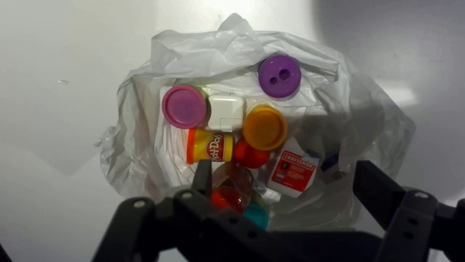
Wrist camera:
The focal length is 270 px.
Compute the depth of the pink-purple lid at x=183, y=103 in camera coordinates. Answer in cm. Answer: 30.5 cm
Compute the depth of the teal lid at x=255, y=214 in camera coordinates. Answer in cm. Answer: 32.1 cm
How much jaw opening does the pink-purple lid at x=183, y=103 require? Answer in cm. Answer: 5.1 cm
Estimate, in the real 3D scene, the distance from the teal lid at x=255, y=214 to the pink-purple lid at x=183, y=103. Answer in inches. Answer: 6.2 in
